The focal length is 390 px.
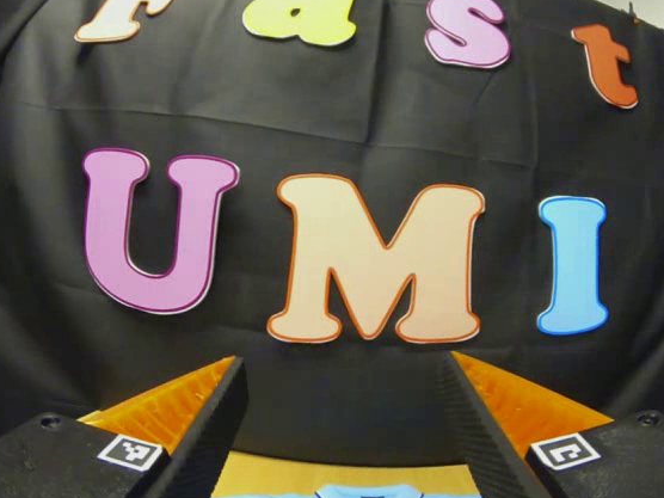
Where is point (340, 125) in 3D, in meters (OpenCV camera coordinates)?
(0.015, -0.243, 0.635)

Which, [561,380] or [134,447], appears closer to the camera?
[134,447]

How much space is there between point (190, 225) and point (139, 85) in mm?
355

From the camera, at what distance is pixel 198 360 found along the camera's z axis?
59.7cm

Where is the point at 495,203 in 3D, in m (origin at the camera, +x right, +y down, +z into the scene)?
(0.282, -0.083, 0.613)

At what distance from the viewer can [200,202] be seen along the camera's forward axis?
59.4 cm

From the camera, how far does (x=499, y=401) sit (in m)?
0.110

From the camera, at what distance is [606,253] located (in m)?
0.578

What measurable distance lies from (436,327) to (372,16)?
701mm

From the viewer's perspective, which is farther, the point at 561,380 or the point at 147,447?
the point at 561,380

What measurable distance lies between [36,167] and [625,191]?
1184 mm

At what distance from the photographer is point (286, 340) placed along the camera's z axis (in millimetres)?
595

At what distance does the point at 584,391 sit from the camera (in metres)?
0.584

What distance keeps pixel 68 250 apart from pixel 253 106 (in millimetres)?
467

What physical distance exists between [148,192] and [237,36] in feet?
1.300

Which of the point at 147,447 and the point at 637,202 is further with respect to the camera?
the point at 637,202

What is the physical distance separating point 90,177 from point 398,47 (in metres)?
0.674

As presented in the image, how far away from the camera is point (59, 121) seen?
61.4cm

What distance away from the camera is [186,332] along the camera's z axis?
596mm

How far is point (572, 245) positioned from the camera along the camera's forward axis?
58.5cm

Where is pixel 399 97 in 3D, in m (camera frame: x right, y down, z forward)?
(0.126, -0.318, 0.649)
